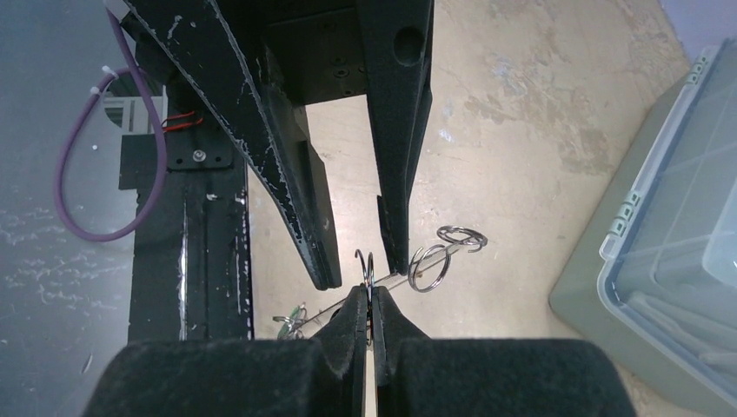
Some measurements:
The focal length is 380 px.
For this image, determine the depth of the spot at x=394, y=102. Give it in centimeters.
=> 10.4 centimeters
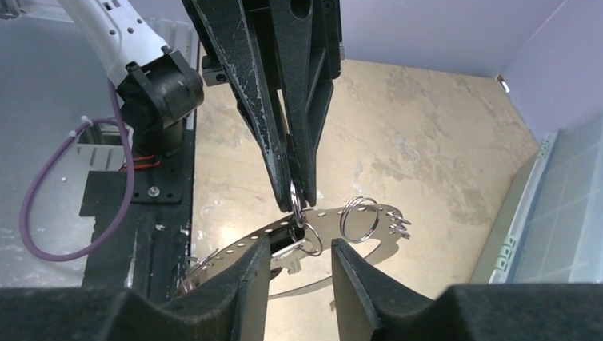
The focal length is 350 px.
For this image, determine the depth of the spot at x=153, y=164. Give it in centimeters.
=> 47.2 centimeters
